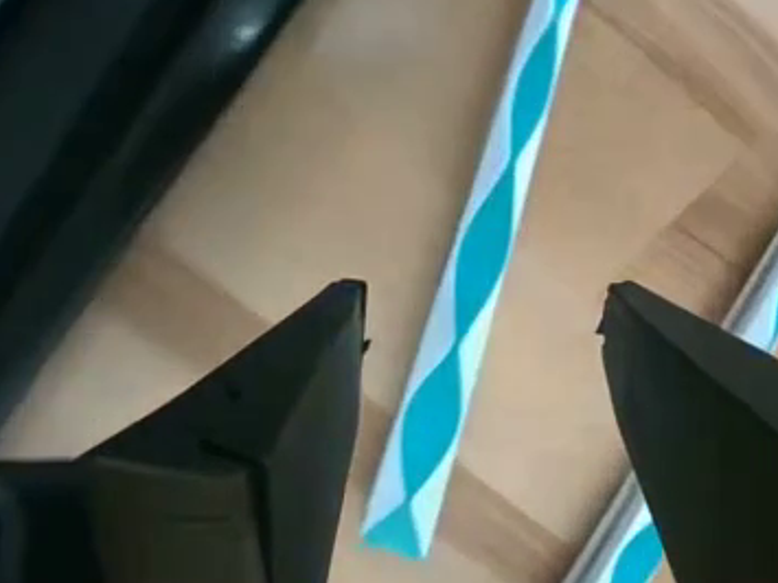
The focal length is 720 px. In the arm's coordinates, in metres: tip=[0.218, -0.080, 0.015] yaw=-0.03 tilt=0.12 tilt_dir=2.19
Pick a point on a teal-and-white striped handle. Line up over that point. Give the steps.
Teal-and-white striped handle: at (489, 235)
Where the gripper would land: (495, 265)
Error right in the picture: about -0.001 m
Error up in the picture: about 0.006 m
Picture right, in the arm's axes = (cos(yaw), sin(yaw)) = (cos(-0.03), sin(-0.03)) = (1.000, -0.030)
Picture up, in the arm's axes = (-sin(yaw), cos(yaw)) = (0.030, 1.000)
Move = error right * picture right + error up * picture up = -0.001 * (1.000, -0.030) + 0.006 * (0.030, 1.000) = (-0.001, 0.006) m
New position = tip + move = (0.218, -0.080) + (-0.001, 0.006) = (0.217, -0.074) m
Length of the move = sqrt((-0.001)^2 + 0.006^2) = 0.006 m
Lined up before moving (within 0.02 m)? 0.006 < 0.02, so yes
